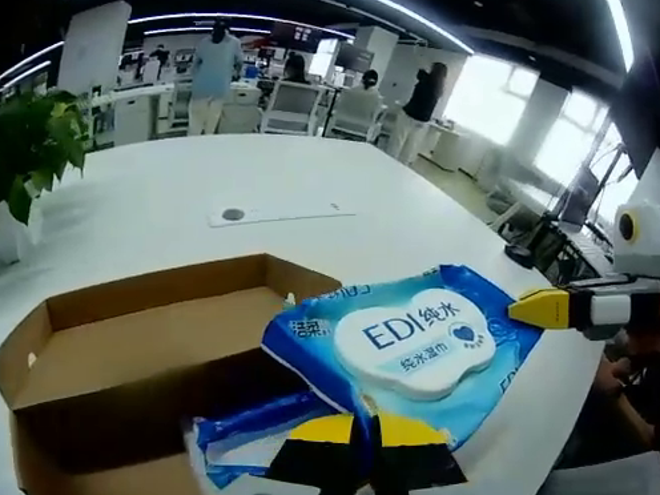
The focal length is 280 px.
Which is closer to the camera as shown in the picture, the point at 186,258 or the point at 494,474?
the point at 494,474

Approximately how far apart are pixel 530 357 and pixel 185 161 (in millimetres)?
875

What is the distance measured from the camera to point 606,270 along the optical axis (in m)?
0.58

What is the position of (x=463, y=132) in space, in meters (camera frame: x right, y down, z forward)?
(2.230, -2.091, 4.207)

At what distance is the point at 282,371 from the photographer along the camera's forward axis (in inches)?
8.11

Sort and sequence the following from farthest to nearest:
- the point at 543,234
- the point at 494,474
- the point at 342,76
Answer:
the point at 342,76 → the point at 543,234 → the point at 494,474

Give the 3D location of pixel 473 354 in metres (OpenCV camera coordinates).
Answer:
(0.080, 0.060, 0.135)

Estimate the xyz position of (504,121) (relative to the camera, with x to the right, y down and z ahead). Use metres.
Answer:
(2.759, -2.209, 3.648)

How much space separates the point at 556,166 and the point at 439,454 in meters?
4.62

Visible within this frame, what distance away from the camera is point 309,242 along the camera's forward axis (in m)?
0.46

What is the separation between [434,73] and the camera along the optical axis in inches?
104.24

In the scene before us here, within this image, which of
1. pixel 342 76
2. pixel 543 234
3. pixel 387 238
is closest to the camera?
pixel 387 238

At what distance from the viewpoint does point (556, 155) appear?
3017 mm

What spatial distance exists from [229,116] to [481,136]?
386.0 cm

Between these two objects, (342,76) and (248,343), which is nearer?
(248,343)

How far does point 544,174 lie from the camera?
3211 mm

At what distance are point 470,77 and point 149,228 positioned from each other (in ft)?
18.02

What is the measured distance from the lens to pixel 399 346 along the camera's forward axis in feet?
0.43

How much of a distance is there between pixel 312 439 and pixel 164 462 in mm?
193

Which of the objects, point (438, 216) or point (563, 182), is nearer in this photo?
point (438, 216)

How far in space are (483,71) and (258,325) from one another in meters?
5.54

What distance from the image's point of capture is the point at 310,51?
101.22 inches

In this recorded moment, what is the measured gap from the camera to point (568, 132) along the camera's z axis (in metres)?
2.78
